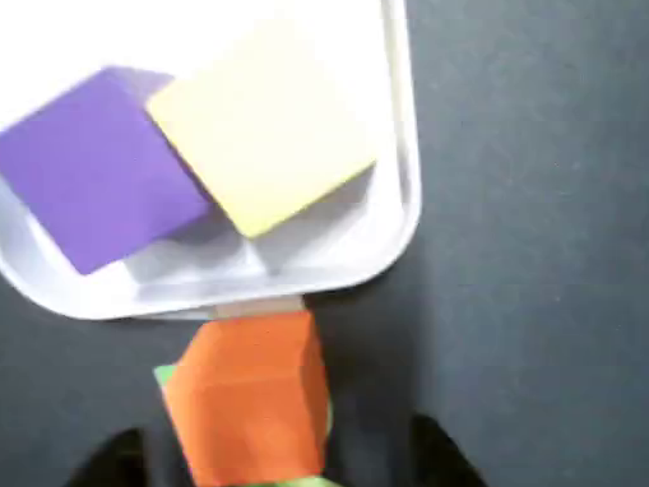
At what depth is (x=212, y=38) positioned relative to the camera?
14.2 cm

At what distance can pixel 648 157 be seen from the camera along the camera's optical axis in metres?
0.141

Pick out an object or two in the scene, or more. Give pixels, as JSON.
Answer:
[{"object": "small orange cube", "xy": [253, 399]}, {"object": "purple cube", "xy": [100, 168]}]

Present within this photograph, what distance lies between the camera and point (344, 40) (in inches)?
5.46

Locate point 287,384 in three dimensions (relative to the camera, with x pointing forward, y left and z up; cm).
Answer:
(11.3, 0.9, -3.6)

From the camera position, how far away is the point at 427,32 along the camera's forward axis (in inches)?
5.27

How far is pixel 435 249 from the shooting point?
0.154 metres

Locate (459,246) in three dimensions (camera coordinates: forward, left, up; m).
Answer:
(0.153, -0.047, -0.001)

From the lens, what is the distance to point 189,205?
0.344 feet

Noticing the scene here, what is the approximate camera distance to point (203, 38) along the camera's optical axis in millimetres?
143

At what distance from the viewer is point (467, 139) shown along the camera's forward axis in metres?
0.142
